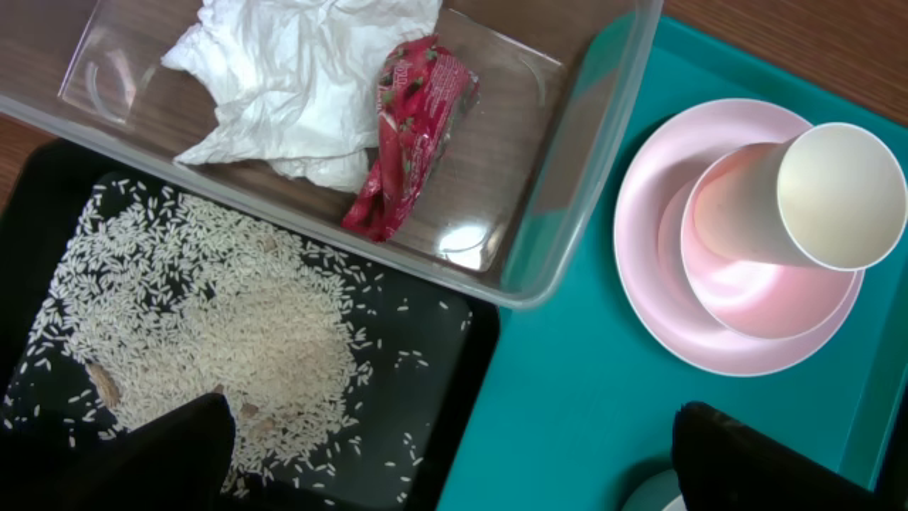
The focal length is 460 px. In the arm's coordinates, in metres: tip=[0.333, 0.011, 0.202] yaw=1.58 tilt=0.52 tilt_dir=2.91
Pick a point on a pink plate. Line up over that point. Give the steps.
Pink plate: pixel (724, 125)
Going straight down, the gripper lands at: (409, 322)
Gap right in the image ~ 0.217 m
Gap up in the image ~ 0.139 m
Image right, in the arm's axes = (cos(yaw), sin(yaw)) = (cos(1.58), sin(1.58)) = (-0.009, 1.000)
Image up, in the arm's axes = (-sin(yaw), cos(yaw)) = (-1.000, -0.009)
Move = gap right * image right + gap up * image up = 0.217 * (-0.009, 1.000) + 0.139 * (-1.000, -0.009) = (-0.141, 0.216) m
Goal = tip + move = (0.333, 0.011) + (-0.141, 0.216) = (0.192, 0.227) m
Length of the move = sqrt((-0.141)**2 + 0.216**2) = 0.258 m
Lined up before the move (within 0.02 m)? 0.258 >= 0.02, so no
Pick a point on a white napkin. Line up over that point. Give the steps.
White napkin: pixel (281, 56)
Going straight down, the gripper lands at: (409, 322)
Gap right in the image ~ -0.078 m
Gap up in the image ~ 0.154 m
Image right, in the arm's axes = (cos(yaw), sin(yaw)) = (cos(1.58), sin(1.58)) = (-0.009, 1.000)
Image up, in the arm's axes = (-sin(yaw), cos(yaw)) = (-1.000, -0.009)
Move = gap right * image right + gap up * image up = -0.078 * (-0.009, 1.000) + 0.154 * (-1.000, -0.009) = (-0.153, -0.079) m
Goal = tip + move = (0.333, 0.011) + (-0.153, -0.079) = (0.180, -0.068) m
Length of the move = sqrt((-0.153)**2 + (-0.079)**2) = 0.172 m
Lined up before the move (within 0.02 m)? 0.172 >= 0.02, so no
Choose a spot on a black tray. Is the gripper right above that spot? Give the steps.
Black tray: pixel (420, 405)
Going straight down, the gripper lands at: (409, 322)
Gap right in the image ~ 0.008 m
Gap up in the image ~ -0.054 m
Image right, in the arm's axes = (cos(yaw), sin(yaw)) = (cos(1.58), sin(1.58)) = (-0.009, 1.000)
Image up, in the arm's axes = (-sin(yaw), cos(yaw)) = (-1.000, -0.009)
Move = gap right * image right + gap up * image up = 0.008 * (-0.009, 1.000) + (-0.054) * (-1.000, -0.009) = (0.054, 0.008) m
Goal = tip + move = (0.333, 0.011) + (0.054, 0.008) = (0.387, 0.019) m
Length of the move = sqrt(0.054**2 + 0.008**2) = 0.055 m
Lined up (within 0.02 m)? 0.055 >= 0.02, so no
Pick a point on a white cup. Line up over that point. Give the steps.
White cup: pixel (802, 206)
Going straight down, the gripper lands at: (409, 322)
Gap right in the image ~ 0.222 m
Gap up in the image ~ 0.073 m
Image right, in the arm's axes = (cos(yaw), sin(yaw)) = (cos(1.58), sin(1.58)) = (-0.009, 1.000)
Image up, in the arm's axes = (-sin(yaw), cos(yaw)) = (-1.000, -0.009)
Move = gap right * image right + gap up * image up = 0.222 * (-0.009, 1.000) + 0.073 * (-1.000, -0.009) = (-0.075, 0.221) m
Goal = tip + move = (0.333, 0.011) + (-0.075, 0.221) = (0.258, 0.232) m
Length of the move = sqrt((-0.075)**2 + 0.221**2) = 0.233 m
Lined up before the move (within 0.02 m)? 0.233 >= 0.02, so no
